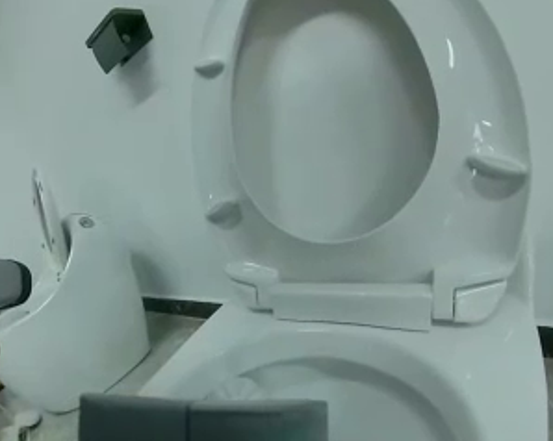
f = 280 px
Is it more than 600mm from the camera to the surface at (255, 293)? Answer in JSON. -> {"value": false}
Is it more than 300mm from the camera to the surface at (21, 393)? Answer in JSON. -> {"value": true}
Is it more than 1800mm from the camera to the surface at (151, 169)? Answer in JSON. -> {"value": false}
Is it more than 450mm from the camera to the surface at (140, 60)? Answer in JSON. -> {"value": true}
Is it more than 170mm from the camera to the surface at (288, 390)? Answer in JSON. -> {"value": true}
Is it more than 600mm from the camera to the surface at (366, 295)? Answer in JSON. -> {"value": false}
